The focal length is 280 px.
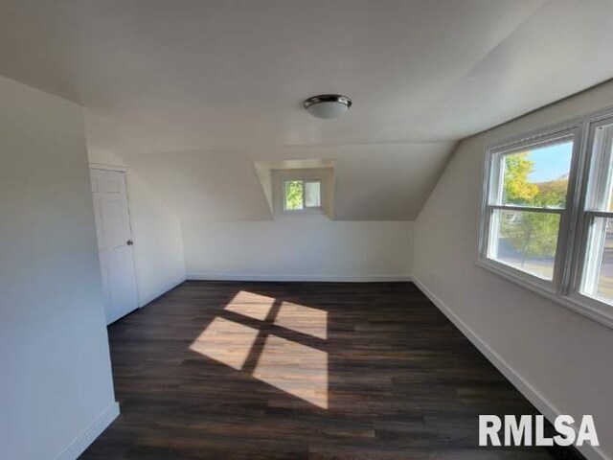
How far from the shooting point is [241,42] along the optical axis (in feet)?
3.39

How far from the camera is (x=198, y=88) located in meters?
1.47

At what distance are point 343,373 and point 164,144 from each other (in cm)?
283

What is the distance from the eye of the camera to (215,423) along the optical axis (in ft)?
6.23

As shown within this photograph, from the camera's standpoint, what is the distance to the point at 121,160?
11.3 feet

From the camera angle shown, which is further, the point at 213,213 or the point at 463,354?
the point at 213,213

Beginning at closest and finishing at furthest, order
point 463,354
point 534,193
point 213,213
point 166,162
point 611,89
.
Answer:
point 611,89
point 534,193
point 463,354
point 166,162
point 213,213

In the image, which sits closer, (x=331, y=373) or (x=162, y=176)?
(x=331, y=373)

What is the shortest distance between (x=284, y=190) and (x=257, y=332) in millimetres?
2409

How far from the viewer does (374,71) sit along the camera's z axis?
1309 millimetres

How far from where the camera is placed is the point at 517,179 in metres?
2.32

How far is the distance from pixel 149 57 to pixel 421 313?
3611 millimetres

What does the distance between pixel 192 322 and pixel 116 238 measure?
1.38 metres

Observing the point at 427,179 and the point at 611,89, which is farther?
the point at 427,179

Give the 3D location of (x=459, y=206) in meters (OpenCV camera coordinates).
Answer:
(1.72, -0.26, 3.16)

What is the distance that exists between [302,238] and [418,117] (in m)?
2.95

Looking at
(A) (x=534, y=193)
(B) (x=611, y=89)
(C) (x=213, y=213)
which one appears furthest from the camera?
(C) (x=213, y=213)

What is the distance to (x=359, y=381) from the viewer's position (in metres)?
2.27

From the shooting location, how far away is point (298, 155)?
3.38 metres

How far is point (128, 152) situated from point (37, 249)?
225 cm

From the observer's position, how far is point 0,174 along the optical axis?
1.30 metres

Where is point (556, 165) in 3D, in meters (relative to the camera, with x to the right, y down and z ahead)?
(1.71, -0.44, 1.92)

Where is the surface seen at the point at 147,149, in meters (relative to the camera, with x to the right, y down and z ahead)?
(-1.78, -0.90, 3.14)
